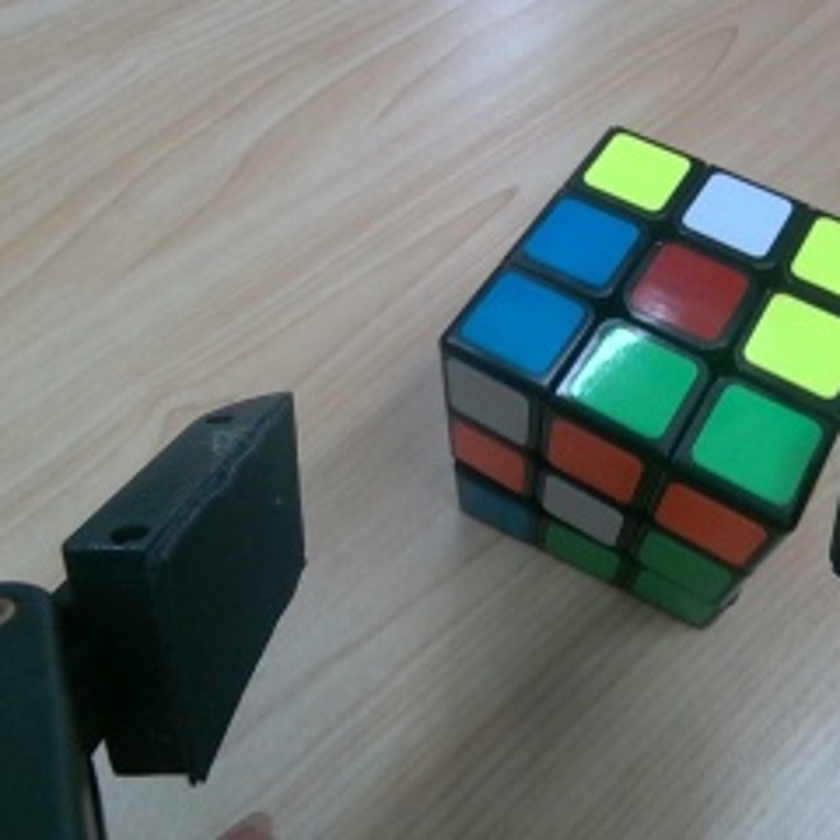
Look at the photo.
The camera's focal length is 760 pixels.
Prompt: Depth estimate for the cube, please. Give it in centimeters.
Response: around 11.0 cm

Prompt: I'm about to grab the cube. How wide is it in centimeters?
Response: around 5.4 cm

